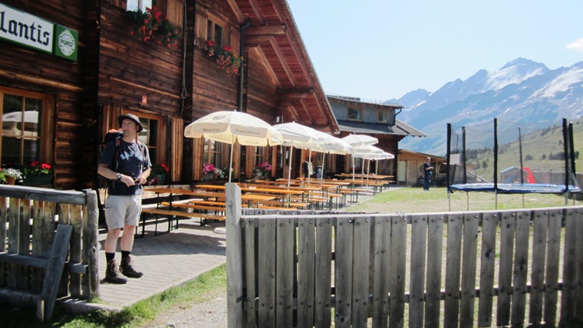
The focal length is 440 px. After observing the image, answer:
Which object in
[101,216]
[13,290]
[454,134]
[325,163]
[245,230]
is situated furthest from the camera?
[325,163]

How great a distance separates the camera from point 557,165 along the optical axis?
403 inches

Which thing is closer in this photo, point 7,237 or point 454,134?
point 7,237

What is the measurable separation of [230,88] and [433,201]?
8.66 m

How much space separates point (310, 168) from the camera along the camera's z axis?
17.2 metres

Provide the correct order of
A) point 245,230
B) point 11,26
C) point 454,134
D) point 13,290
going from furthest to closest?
1. point 454,134
2. point 11,26
3. point 13,290
4. point 245,230

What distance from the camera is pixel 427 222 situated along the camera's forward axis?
3.60 m

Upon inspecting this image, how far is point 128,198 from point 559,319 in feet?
14.3

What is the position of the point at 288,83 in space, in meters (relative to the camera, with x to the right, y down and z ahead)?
(-0.10, -3.00, 16.34)

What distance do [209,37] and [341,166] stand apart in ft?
65.5

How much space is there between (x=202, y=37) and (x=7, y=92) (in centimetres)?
554

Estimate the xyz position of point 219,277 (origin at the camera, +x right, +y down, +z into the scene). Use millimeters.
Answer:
(-869, 1357, 5281)

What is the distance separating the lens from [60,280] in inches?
160

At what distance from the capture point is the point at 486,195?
19.6m

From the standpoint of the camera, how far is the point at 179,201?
1003 cm

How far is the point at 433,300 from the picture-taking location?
3.64 meters

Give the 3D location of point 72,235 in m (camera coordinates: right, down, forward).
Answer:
(-2.02, 0.66, 4.05)

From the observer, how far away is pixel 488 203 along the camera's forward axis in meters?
15.0

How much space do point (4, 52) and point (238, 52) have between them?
299 inches

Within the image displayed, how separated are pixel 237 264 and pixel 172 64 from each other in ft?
26.6

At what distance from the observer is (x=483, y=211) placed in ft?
12.4

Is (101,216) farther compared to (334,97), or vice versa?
(334,97)
